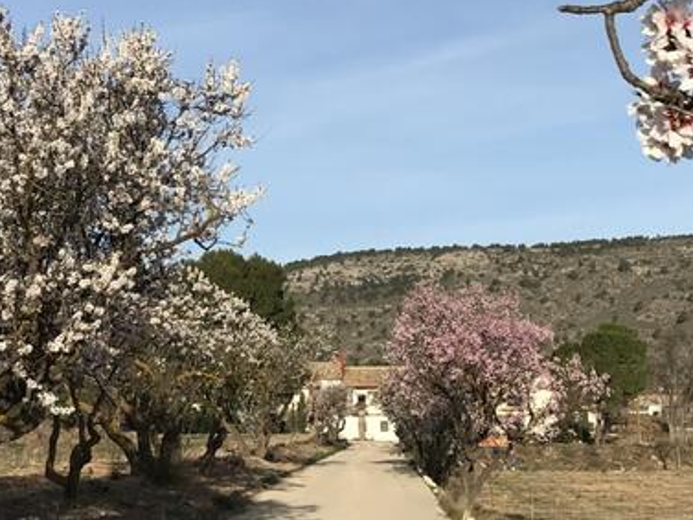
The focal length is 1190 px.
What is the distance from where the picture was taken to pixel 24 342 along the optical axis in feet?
48.4

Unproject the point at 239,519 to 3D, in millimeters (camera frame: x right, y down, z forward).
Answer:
(-2277, 5495, 25388)

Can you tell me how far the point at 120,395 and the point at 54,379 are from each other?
1061 cm

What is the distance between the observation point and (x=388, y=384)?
41.5 meters

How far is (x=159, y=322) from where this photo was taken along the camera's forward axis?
17027 mm

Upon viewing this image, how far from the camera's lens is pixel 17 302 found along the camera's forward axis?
48.9 ft

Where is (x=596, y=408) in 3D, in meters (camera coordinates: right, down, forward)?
(12.72, 7.59, 62.43)

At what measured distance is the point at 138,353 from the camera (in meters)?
19.4

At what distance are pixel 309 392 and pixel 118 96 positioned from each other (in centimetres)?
6278

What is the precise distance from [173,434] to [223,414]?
499 centimetres

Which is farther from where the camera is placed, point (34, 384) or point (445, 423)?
point (445, 423)

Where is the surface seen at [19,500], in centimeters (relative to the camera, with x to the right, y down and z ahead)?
(-653, 481, 2354)

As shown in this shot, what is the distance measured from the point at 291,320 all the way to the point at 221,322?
37.2m

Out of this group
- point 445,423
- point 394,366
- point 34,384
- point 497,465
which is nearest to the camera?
point 34,384

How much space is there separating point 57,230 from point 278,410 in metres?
38.8

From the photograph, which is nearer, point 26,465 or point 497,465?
point 497,465

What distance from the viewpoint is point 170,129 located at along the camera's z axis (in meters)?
17.9

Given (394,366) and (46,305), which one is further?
(394,366)

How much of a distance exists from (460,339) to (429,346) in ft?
5.30

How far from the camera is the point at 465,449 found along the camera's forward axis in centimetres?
2622

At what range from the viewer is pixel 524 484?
139 ft

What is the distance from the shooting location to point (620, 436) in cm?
7187

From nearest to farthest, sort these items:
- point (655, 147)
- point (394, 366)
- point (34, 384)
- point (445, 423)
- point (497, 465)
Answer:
point (655, 147), point (34, 384), point (497, 465), point (445, 423), point (394, 366)
